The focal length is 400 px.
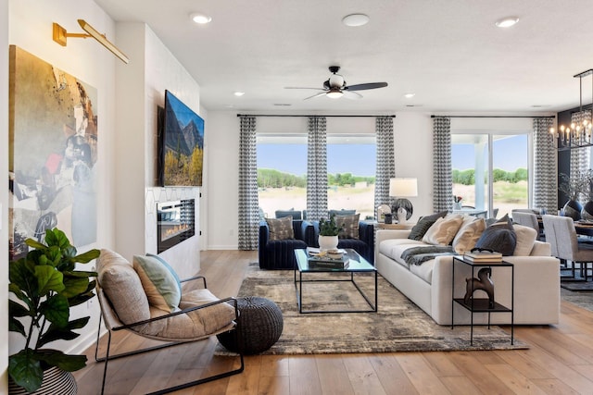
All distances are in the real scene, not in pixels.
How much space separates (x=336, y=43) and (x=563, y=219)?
3.43 m

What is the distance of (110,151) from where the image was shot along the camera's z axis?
3.49m

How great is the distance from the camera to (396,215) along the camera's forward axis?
7203mm

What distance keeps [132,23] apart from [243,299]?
8.79ft

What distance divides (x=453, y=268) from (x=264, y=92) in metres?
4.19

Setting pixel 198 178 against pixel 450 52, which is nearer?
pixel 450 52

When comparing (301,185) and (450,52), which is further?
(301,185)

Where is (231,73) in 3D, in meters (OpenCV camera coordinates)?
(-0.87, -1.65, 5.29)

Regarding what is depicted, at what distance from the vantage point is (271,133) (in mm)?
7836

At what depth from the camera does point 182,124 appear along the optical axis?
4.42 m

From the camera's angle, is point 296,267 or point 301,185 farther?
point 301,185

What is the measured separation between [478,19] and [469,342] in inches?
109

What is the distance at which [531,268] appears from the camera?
3416 millimetres

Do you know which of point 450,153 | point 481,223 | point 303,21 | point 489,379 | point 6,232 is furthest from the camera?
point 450,153

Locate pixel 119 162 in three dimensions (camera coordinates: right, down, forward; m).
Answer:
(-1.59, -0.32, 3.57)

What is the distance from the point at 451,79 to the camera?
18.3ft

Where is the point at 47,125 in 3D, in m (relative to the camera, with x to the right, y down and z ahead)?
(-1.55, -0.45, 2.49)

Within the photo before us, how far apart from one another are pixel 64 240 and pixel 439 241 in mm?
4014

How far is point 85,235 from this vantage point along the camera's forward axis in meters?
2.99

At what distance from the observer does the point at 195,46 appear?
4.29 m

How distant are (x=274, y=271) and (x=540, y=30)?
4269mm

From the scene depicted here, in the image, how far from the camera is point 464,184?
8.05 metres

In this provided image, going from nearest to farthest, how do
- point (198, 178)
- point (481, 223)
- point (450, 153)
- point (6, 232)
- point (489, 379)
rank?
point (6, 232) → point (489, 379) → point (481, 223) → point (198, 178) → point (450, 153)
